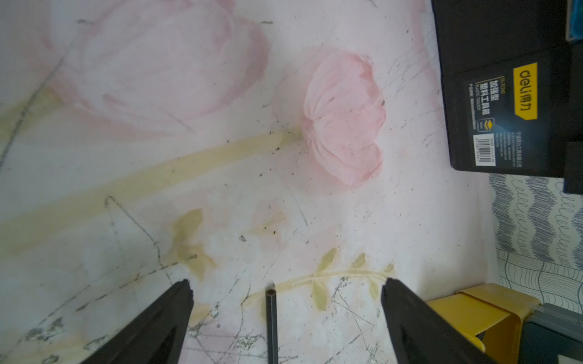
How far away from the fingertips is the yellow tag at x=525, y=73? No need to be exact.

31 centimeters

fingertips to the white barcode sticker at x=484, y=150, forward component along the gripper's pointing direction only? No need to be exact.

19 centimeters

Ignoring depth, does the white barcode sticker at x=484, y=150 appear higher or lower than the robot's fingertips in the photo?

higher

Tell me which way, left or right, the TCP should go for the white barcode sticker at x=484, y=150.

right

